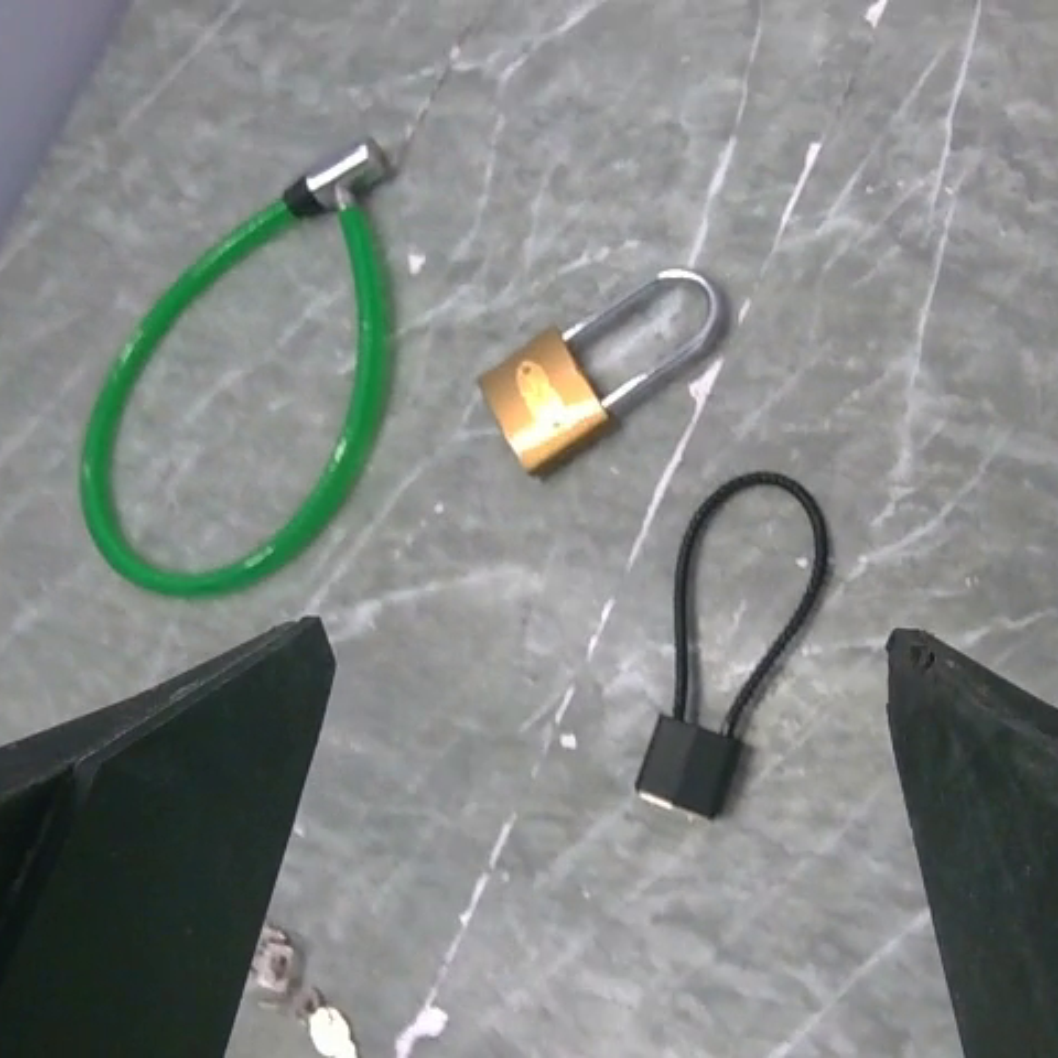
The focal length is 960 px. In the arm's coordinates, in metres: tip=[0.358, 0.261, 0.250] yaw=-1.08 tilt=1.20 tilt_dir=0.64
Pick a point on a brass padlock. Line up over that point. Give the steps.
Brass padlock: pixel (552, 408)
Going straight down, the gripper lands at: (854, 748)
Gap right in the picture ≈ -0.119 m
Gap up in the picture ≈ 0.148 m
Picture right, in the arm's axes = (cos(yaw), sin(yaw)) = (cos(-1.08), sin(-1.08)) = (0.471, -0.882)
Picture up, in the arm's axes = (-sin(yaw), cos(yaw)) = (0.882, 0.471)
Move = gap right × picture right + gap up × picture up = -0.119 × (0.471, -0.882) + 0.148 × (0.882, 0.471) = (0.074, 0.175) m
Target = tip + move = (0.358, 0.261) + (0.074, 0.175) = (0.432, 0.436) m
Distance to move = √(0.074² + 0.175²) = 0.190 m
Already lined up (within 0.02 m)? 0.190 ≥ 0.02, so no
